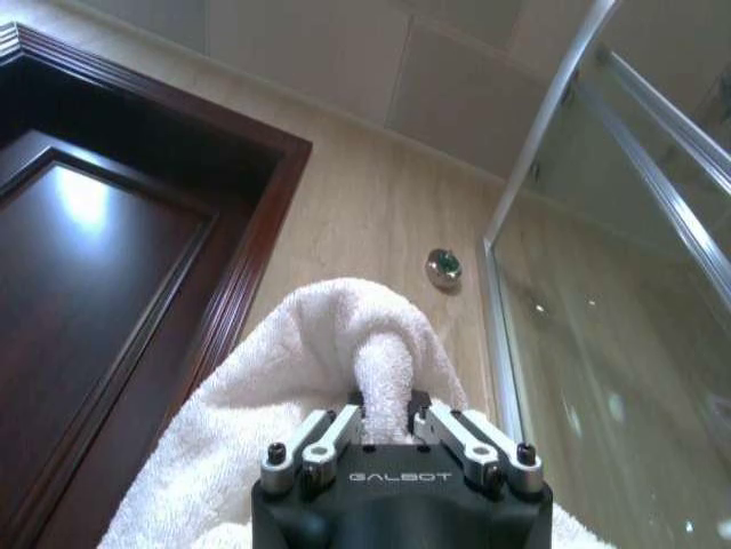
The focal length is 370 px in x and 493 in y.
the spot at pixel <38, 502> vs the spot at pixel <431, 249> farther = the spot at pixel <431, 249>
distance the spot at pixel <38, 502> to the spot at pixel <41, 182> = 64.4 centimetres
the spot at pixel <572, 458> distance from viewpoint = 63.2 centimetres
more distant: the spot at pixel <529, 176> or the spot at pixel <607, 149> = the spot at pixel <529, 176>
